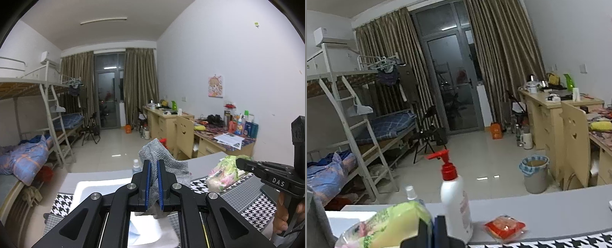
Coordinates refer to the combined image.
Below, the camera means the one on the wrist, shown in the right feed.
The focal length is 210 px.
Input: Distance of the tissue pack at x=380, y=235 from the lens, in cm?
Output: 10.2 cm
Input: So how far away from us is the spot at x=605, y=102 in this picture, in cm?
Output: 153.6 cm
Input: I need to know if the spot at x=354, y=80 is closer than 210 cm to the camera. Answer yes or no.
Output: No
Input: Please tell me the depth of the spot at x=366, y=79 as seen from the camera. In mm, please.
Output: 3154 mm
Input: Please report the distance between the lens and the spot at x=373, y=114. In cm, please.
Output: 404.4 cm
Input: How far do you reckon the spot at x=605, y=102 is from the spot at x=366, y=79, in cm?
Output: 325.9 cm
